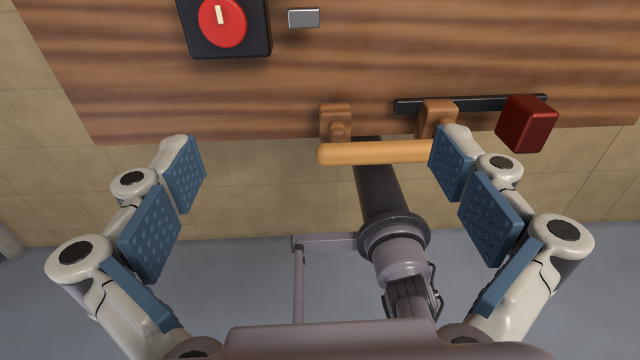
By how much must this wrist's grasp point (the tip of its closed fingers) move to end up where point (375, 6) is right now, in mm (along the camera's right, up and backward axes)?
(96, 280, -370)

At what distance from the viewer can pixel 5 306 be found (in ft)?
5.434

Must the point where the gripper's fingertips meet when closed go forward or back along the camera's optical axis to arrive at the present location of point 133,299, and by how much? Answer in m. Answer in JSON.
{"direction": "back", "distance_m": 0.068}

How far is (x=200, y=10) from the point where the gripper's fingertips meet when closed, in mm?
405

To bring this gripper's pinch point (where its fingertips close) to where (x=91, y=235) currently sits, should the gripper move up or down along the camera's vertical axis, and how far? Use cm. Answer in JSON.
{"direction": "down", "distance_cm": 3.0}

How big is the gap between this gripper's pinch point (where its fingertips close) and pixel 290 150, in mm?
1460

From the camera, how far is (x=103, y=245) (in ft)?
0.271

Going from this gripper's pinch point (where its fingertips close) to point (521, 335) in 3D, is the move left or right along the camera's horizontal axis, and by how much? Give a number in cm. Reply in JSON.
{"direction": "right", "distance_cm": 4.9}

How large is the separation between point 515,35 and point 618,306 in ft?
6.056

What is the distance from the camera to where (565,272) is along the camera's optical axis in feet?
0.273

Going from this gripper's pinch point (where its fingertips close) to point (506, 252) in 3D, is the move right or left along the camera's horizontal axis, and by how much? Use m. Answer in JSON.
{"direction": "right", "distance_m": 0.060}

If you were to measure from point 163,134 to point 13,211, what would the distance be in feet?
6.182

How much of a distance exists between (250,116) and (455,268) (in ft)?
5.357

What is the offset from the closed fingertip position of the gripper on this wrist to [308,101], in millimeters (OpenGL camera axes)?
(-22, 146, -472)

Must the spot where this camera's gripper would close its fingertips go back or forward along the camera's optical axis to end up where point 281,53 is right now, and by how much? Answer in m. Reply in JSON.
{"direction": "forward", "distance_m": 0.411}

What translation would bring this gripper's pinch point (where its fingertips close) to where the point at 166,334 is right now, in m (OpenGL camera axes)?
(-0.034, -0.050, 0.070)

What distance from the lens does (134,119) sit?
2.038ft

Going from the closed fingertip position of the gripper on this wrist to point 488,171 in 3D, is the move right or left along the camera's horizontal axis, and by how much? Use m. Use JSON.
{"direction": "right", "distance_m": 0.061}

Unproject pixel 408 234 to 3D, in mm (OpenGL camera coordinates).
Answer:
(185, -114, -628)

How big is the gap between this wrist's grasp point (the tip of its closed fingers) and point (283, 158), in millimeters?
1492
